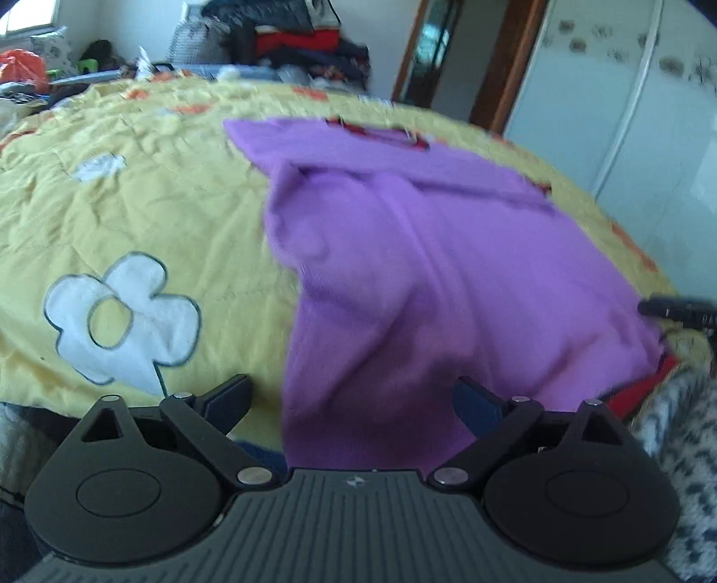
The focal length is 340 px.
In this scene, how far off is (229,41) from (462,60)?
122.17 inches

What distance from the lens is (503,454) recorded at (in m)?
0.066

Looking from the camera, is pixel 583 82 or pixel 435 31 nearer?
pixel 583 82

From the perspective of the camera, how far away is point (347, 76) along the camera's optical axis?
6.033 feet

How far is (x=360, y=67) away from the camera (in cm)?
193.2

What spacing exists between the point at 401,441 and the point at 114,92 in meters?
0.768

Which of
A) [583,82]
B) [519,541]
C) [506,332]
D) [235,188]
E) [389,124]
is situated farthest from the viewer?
[583,82]

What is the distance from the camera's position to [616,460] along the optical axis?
0.052 m

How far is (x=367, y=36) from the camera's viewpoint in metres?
1.911

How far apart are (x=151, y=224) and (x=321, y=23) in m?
2.105

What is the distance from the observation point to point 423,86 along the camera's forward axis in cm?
361.0

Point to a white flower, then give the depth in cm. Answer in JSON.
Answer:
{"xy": [123, 316], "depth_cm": 14.1}

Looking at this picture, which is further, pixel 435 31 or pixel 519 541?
pixel 435 31

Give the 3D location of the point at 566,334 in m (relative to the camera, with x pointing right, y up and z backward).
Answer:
(0.141, -0.022, -0.192)

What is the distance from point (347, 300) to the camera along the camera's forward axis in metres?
0.173

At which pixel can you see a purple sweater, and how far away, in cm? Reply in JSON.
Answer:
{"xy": [426, 278], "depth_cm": 19.6}

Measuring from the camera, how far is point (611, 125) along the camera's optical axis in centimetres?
81.2

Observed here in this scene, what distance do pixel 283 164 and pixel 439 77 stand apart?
429.6 centimetres

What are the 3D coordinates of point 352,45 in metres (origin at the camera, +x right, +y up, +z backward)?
(-0.019, 1.760, -1.817)
